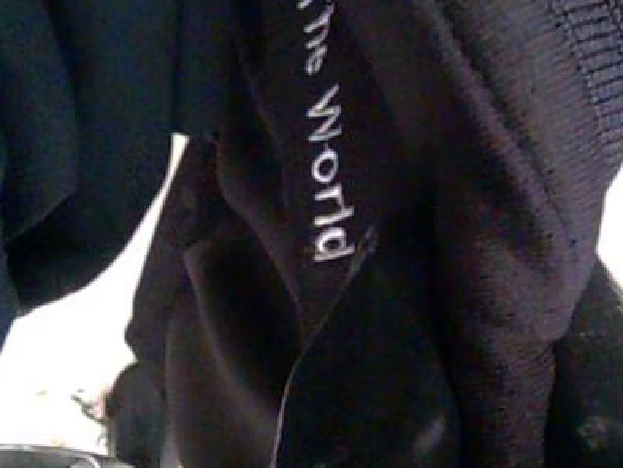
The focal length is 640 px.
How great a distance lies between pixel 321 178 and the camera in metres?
0.131

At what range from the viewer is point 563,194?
2.24 inches

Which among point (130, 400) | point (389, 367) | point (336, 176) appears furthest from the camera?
point (130, 400)

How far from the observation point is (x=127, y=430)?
630 millimetres

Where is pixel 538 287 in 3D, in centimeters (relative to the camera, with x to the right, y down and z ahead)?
(2.1, 0.5, 5.7)

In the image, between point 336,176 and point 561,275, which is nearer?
point 561,275

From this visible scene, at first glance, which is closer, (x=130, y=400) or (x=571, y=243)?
(x=571, y=243)

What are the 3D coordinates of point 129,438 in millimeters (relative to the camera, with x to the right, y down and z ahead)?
(-173, 196, 628)

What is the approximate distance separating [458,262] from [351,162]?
65mm

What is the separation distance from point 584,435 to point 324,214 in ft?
0.269

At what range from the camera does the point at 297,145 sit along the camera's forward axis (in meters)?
0.138

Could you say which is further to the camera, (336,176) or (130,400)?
(130,400)

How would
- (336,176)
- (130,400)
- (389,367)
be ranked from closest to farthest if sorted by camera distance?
(389,367), (336,176), (130,400)

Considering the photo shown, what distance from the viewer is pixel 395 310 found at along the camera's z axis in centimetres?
6.1

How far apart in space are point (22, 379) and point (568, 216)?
26.18 inches

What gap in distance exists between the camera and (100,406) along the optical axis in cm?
63.8

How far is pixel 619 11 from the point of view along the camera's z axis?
5.8 cm

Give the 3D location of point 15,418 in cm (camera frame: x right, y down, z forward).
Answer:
(-27.2, 17.1, 61.8)

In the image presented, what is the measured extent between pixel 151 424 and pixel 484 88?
2.074 feet

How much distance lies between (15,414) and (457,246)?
0.650 metres

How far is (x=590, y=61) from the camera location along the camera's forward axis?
0.058 meters

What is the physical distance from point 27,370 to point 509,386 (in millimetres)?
662

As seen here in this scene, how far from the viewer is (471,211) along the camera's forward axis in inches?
2.32
